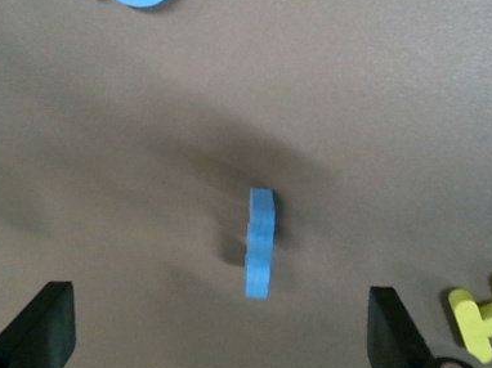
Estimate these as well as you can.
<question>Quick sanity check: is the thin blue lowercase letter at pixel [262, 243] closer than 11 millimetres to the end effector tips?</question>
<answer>Nope</answer>
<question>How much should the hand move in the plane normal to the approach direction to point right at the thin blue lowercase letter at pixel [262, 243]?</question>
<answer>13 millimetres to the right; 20 millimetres up</answer>
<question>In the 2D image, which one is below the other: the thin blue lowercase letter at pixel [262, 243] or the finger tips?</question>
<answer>The finger tips</answer>
